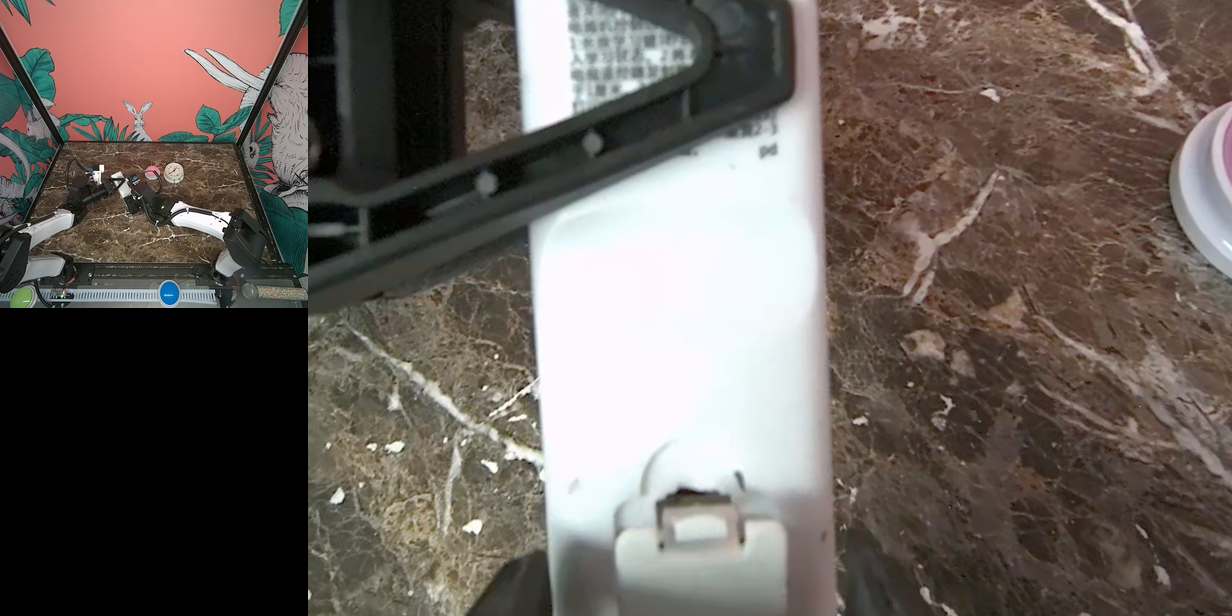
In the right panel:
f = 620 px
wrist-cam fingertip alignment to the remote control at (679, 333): 1 mm to the left; 35 mm up.
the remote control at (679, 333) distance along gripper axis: 13 mm.
